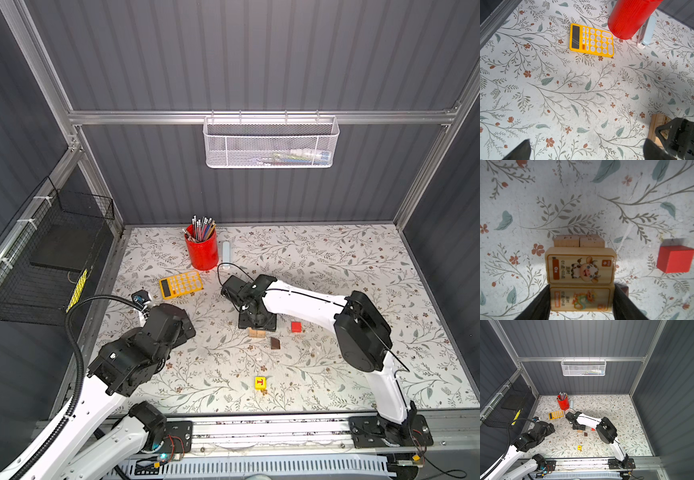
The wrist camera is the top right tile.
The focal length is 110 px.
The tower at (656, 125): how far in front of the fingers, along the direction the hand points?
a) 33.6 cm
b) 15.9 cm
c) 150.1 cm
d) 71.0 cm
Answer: b) 15.9 cm
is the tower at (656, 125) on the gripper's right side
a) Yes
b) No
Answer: a) Yes
